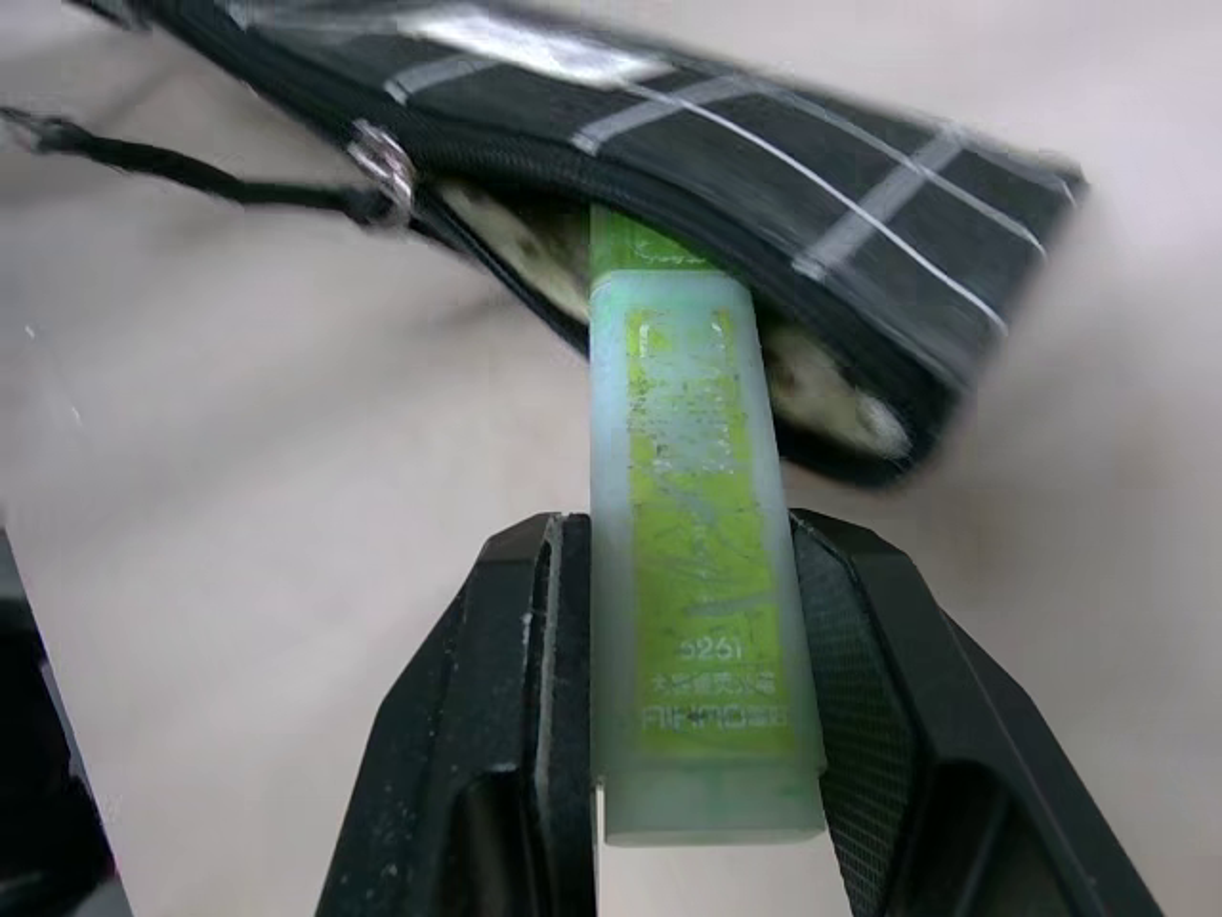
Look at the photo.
Estimate the light-green highlighter's real width, not how big it looks in the image. Round it. Tell me briefly.
The light-green highlighter is roughly 2 centimetres across.
What is the depth value of the light-green highlighter? Round it. Tell me briefly.
The range from the camera to the light-green highlighter is 10 centimetres.
